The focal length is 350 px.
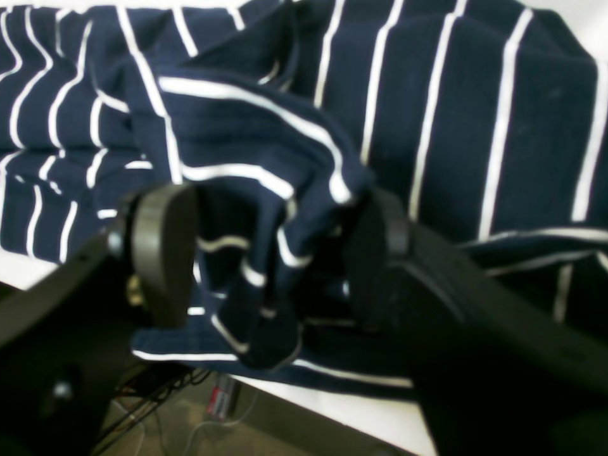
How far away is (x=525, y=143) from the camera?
0.13 meters

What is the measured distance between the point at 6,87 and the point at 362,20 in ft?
0.69

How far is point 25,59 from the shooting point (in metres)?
0.20

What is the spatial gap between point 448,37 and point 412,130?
3.9cm

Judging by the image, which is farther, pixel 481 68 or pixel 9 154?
pixel 9 154

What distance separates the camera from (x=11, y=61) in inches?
7.87

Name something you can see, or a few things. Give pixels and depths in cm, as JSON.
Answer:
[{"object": "t-shirt", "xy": [461, 114], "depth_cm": 13.6}]

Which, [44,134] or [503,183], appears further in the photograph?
[44,134]

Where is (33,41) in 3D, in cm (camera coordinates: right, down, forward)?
(-16.6, -11.5, 19.5)

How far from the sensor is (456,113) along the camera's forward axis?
136 millimetres

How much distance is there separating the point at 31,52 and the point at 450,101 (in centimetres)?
23.9

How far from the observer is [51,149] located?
0.18m

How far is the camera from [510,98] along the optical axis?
13.5 cm

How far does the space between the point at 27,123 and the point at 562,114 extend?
0.838 feet

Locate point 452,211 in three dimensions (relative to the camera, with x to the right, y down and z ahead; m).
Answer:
(0.051, -0.006, 0.127)

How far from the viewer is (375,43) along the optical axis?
14.2 cm

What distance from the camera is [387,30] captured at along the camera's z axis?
5.63 inches
